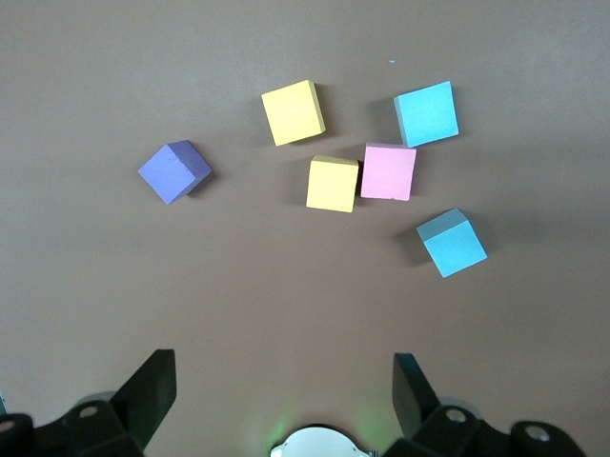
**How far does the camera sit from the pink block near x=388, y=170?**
453 mm

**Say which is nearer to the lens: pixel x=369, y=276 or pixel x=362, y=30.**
pixel x=362, y=30

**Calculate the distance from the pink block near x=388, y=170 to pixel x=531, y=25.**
241 mm

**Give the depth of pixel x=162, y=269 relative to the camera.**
607 mm

